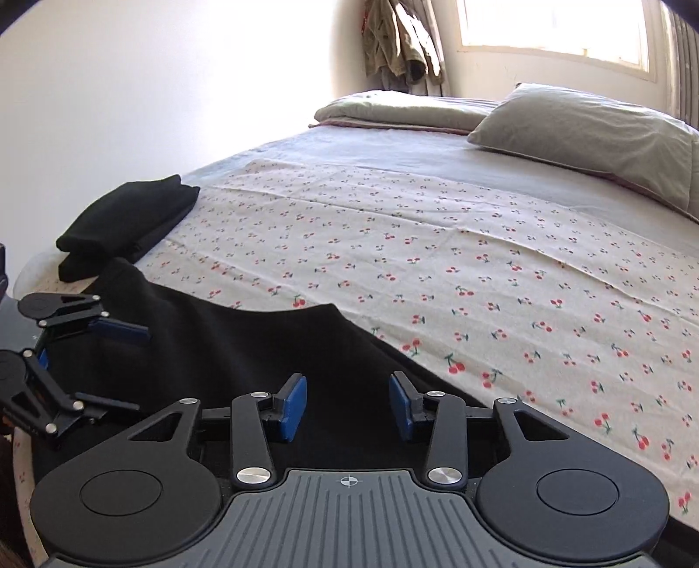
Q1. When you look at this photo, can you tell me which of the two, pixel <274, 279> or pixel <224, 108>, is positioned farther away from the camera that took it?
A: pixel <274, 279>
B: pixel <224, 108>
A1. B

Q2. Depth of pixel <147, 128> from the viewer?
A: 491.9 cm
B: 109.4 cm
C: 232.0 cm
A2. B

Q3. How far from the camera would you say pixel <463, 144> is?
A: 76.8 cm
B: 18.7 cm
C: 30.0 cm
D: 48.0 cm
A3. A

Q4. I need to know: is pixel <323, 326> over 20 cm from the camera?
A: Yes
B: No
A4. A

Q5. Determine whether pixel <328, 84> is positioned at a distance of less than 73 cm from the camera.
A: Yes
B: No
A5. B

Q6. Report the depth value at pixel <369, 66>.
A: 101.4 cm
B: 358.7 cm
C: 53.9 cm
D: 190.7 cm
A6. D

